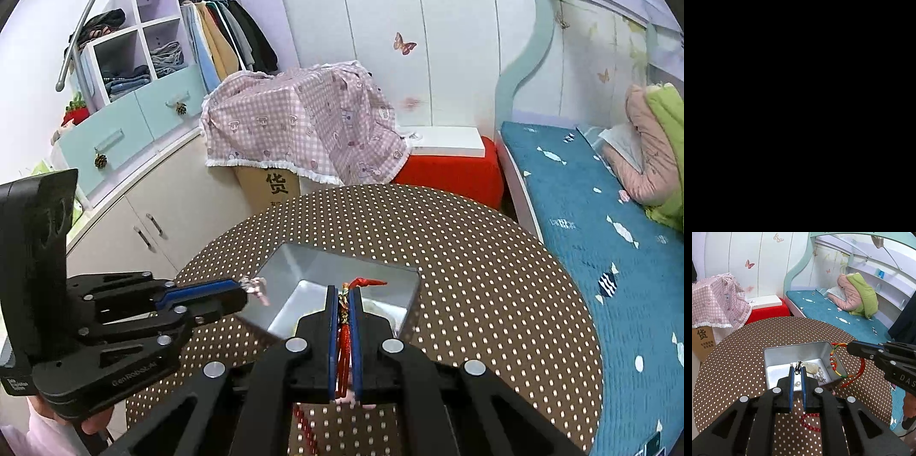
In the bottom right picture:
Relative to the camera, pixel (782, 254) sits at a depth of 99.0 centimetres.
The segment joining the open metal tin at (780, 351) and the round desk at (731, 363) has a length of 14.1 centimetres.
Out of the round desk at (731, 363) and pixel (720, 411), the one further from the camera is the round desk at (731, 363).
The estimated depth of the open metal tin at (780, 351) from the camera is 20.8 centimetres.
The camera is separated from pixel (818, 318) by 97.8 centimetres.
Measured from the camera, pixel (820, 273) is 141.0 centimetres away.
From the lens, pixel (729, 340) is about 27.2 centimetres away.
